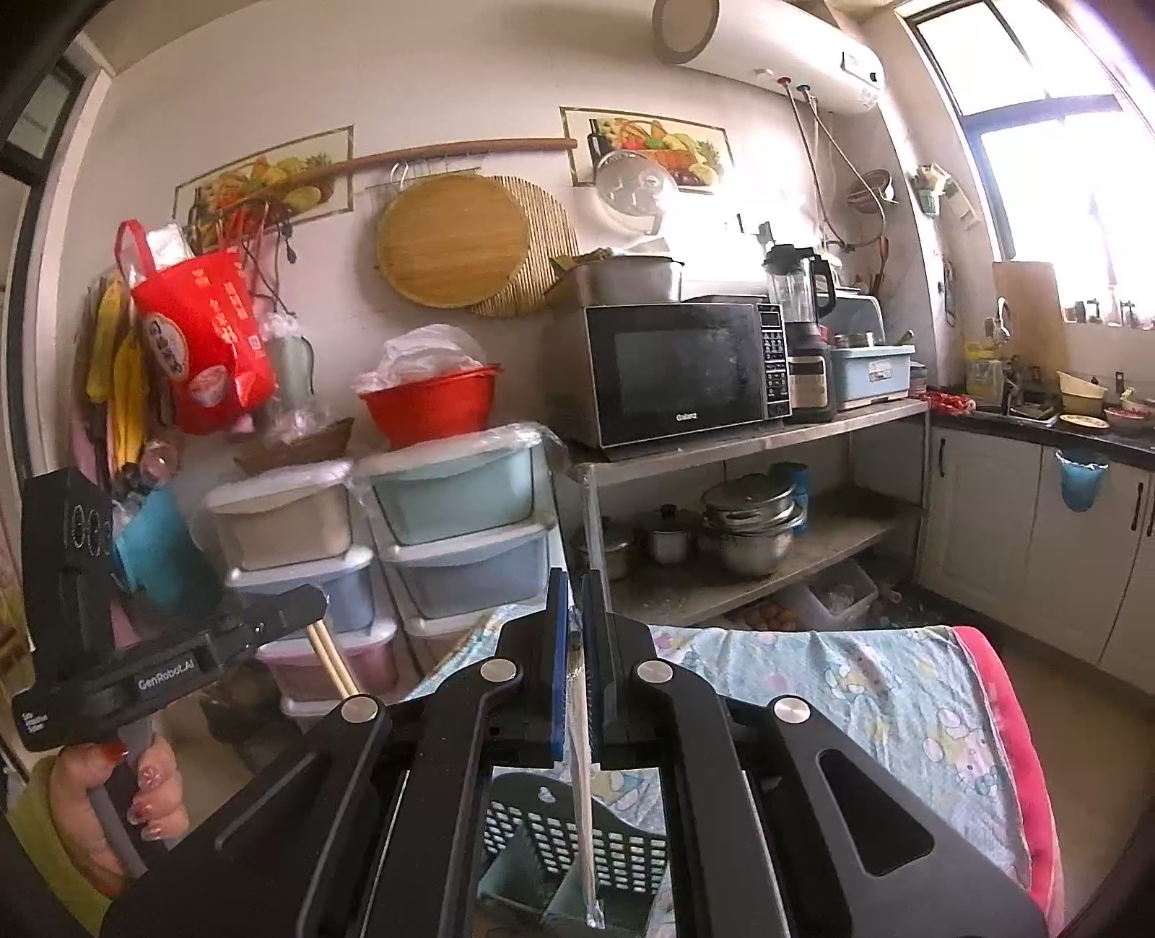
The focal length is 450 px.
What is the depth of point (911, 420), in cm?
113.9
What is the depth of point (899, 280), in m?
1.219
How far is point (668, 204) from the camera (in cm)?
101.2
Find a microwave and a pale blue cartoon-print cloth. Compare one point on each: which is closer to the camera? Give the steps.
Microwave: pixel (647, 372), depth ≈ 78.5 cm
Pale blue cartoon-print cloth: pixel (904, 692), depth ≈ 36.2 cm
Depths: 36.2 < 78.5
Answer: pale blue cartoon-print cloth
